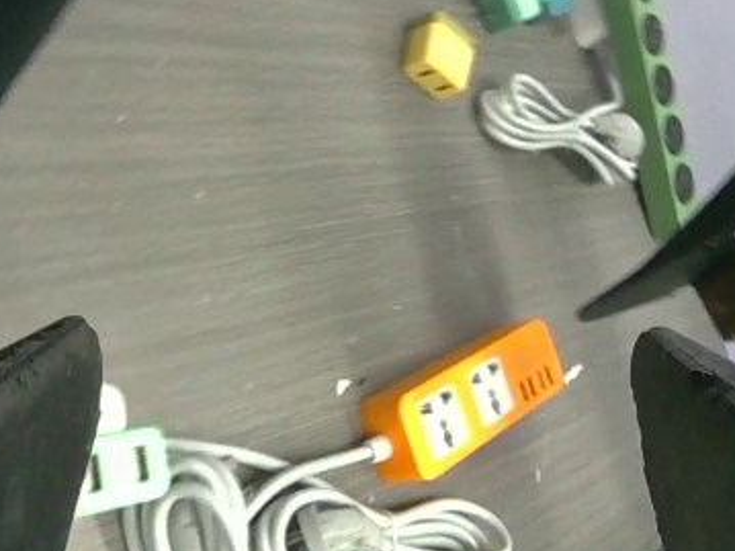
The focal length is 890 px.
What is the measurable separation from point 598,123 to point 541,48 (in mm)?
83

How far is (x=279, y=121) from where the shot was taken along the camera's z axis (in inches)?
19.44

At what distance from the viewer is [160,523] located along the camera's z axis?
37.2 centimetres

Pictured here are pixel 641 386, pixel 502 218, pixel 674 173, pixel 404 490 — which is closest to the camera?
pixel 641 386

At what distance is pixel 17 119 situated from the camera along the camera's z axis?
1.253 ft

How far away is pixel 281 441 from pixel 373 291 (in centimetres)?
11.2

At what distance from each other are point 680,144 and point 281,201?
44.3cm

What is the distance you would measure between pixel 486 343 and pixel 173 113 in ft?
0.773

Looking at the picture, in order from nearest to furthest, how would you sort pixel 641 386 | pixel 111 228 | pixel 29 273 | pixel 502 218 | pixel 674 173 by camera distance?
1. pixel 641 386
2. pixel 29 273
3. pixel 111 228
4. pixel 502 218
5. pixel 674 173

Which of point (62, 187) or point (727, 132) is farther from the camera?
point (727, 132)

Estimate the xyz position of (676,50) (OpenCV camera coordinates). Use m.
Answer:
(0.312, -0.227, 0.877)

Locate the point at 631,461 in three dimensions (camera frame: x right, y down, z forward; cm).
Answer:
(20.5, 14.4, 69.1)

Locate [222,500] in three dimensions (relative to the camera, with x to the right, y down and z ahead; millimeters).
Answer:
(-60, 92, 371)

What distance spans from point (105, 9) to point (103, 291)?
140 mm

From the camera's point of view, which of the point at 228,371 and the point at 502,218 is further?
the point at 502,218

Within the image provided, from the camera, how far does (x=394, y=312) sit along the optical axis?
53.1 cm

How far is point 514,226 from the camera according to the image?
64.1 cm

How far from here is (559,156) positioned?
70.4 cm

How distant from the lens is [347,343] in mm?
498

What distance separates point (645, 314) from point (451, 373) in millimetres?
313

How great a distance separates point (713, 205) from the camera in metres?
0.445

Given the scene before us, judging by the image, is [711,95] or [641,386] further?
[711,95]

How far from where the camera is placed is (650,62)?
73.5cm
